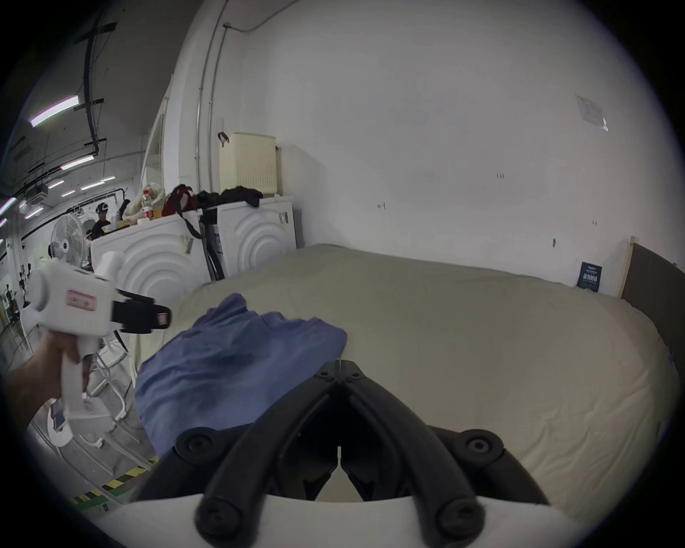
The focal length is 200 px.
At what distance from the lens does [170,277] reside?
26.99 inches

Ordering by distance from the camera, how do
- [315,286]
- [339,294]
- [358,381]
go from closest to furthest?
[358,381] < [339,294] < [315,286]

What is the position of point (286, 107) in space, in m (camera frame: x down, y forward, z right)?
(-1.292, 1.183, -0.434)

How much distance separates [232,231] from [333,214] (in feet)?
2.108

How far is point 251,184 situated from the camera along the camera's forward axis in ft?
3.885

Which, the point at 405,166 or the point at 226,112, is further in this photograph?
the point at 226,112

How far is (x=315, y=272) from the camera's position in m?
0.832

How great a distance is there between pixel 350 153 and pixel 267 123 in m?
0.912

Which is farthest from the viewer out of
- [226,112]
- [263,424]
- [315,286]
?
[226,112]

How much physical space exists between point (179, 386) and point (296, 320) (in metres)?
0.320

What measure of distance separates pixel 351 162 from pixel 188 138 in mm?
1473

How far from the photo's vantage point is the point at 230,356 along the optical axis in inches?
15.00

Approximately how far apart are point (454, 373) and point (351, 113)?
1344 millimetres

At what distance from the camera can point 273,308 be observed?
0.574 metres

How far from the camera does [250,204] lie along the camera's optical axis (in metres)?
1.000

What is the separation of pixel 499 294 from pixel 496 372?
38.8 centimetres

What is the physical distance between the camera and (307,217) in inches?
56.07

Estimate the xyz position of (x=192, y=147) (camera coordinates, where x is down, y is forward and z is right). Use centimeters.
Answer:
(-110.8, 121.0, -130.7)

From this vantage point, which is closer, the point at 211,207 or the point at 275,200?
the point at 211,207

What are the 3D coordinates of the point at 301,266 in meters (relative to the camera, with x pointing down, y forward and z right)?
(-0.037, 0.921, -0.189)

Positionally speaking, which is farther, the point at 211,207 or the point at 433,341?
the point at 211,207

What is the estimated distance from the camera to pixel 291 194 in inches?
56.51

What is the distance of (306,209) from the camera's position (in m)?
1.406
